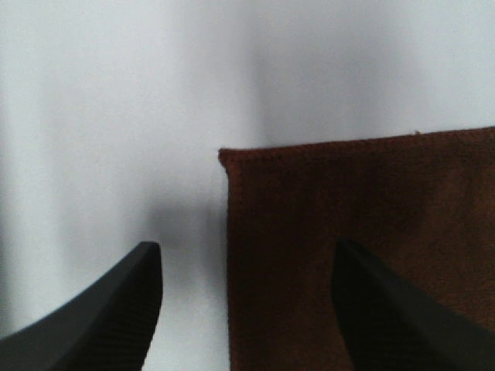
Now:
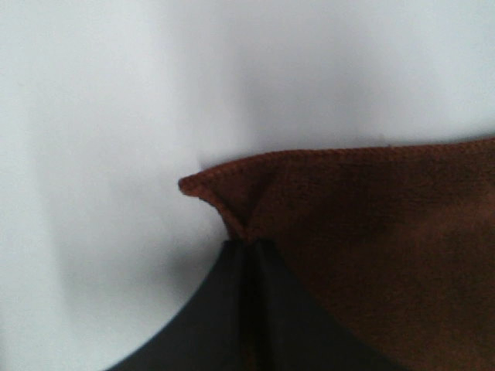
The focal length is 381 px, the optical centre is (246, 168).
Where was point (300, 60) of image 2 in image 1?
out of view
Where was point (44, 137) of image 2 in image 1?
[74, 38]
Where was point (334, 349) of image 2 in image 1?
on the gripper
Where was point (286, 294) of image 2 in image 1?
on the gripper
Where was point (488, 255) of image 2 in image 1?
out of view
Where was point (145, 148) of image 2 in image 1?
[175, 59]
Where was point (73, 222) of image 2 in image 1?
[99, 128]
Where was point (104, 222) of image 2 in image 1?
[129, 130]
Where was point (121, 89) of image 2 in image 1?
out of view
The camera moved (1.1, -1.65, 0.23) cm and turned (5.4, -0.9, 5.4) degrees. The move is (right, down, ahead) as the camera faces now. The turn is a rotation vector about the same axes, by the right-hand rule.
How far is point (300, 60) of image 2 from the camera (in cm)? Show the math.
Same point in image 1: out of view, so can't triangulate
Depth ≈ 14.1 cm
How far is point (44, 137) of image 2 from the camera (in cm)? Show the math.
Same point in image 1: (74, 38)
Lens distortion: small
Without the rotation = (74, 38) rotated by (-5.4, 0.9, -5.4) degrees = (76, 93)
Shift in y = 93 - 137 = -44 px
Pixels from centre = 93 - 168 = -75 px
Depth = (focal length * move down - pixels from centre * move ahead) / shift = (381 * (-1.65) - (-75) * 0.23) / (-44) = (-628.65 - (-17.25)) / (-44) = -611.4 / (-44) = 13.9 cm
